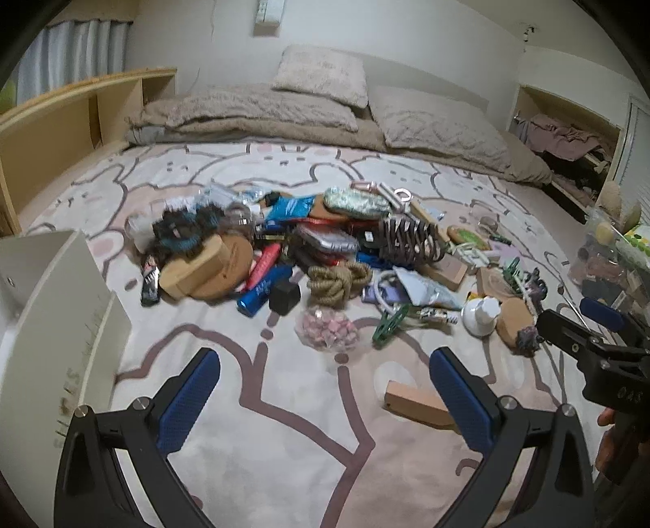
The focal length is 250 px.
(1) Suppose the camera faces due south. Is the green clip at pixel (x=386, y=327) on the west or east side of the black cube at pixel (x=285, y=294)?
Solution: west
(2) Compared with the green clip, which side edge of the frame is the black cube at pixel (x=285, y=294) closer to, left or right?
Solution: left
